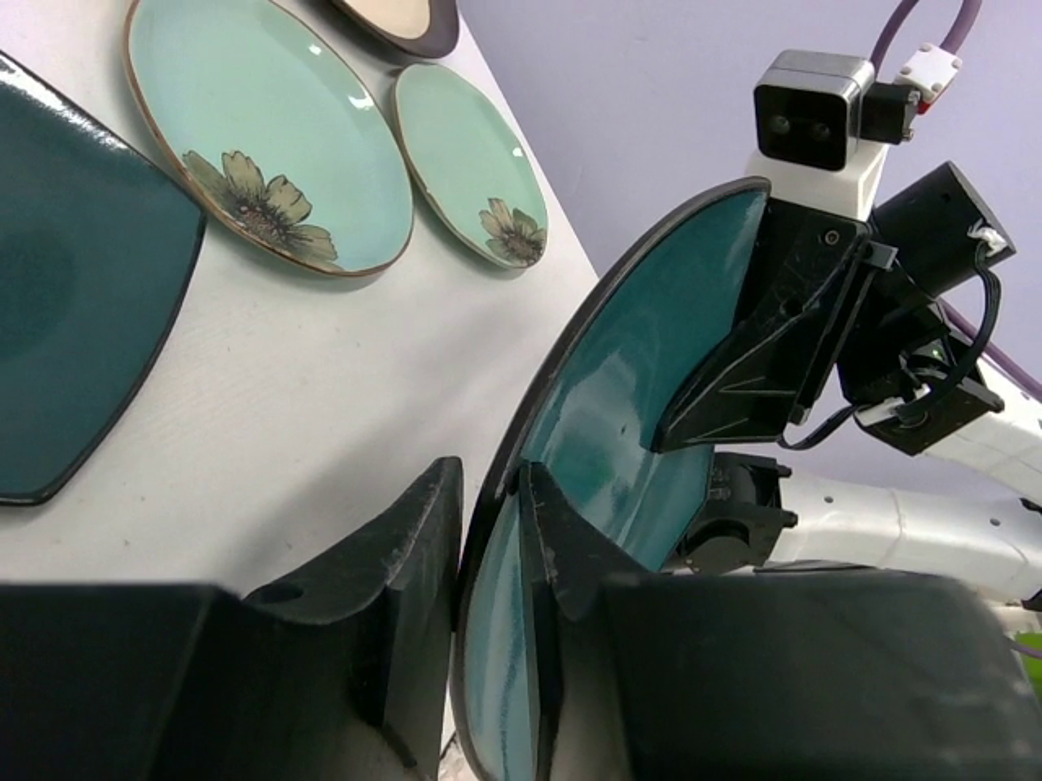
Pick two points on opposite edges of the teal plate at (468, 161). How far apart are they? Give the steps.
Actual size ≈ 19.3 cm
Opposite edges: (408, 66), (532, 264)
Size in pixels = √((532 - 408)² + (264 - 66)²) = 234 px
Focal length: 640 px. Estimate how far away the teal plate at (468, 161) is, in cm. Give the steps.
Distance = focal length · actual size / size in pixels = 640 · 19.3 / 234 = 52.8 cm
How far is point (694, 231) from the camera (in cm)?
18.9
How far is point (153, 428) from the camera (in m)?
0.29
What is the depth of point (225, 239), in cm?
34.8
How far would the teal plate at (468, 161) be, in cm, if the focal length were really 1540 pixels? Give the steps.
Distance = focal length · actual size / size in pixels = 1540 · 19.3 / 234 = 127.0 cm
